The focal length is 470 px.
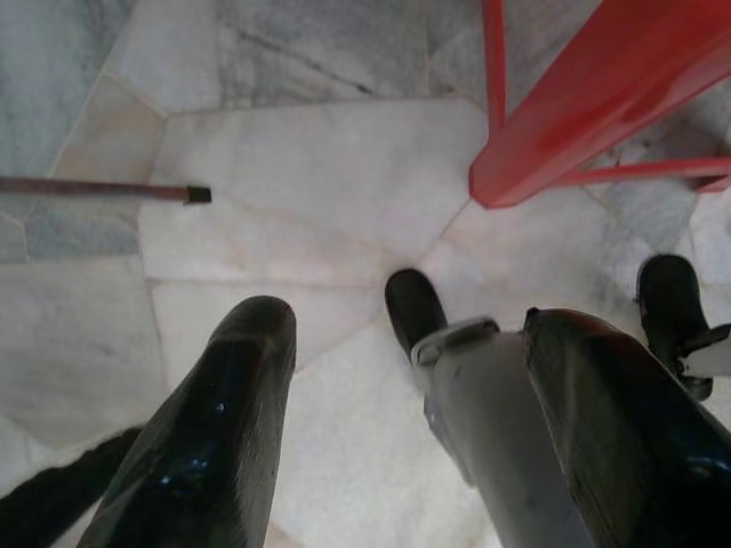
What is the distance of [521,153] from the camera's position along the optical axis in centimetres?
43.7

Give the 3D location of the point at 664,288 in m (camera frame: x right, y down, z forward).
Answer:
(0.385, 0.024, 0.596)

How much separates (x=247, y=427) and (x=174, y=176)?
0.664 meters

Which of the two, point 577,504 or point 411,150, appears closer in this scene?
point 577,504

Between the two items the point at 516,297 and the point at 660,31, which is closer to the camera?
the point at 660,31

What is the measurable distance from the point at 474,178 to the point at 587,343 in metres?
0.548

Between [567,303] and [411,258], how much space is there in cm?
22.0

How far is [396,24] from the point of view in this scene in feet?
2.059

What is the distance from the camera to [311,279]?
0.648 meters

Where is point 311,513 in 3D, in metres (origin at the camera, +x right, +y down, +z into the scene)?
(-0.081, 0.347, 0.656)

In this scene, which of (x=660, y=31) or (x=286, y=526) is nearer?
(x=660, y=31)

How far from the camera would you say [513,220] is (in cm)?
62.6

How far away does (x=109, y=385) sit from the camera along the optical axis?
67.4cm

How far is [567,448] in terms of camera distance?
8.6cm

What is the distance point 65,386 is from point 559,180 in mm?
732

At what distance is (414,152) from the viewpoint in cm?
63.2

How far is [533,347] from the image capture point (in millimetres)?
100
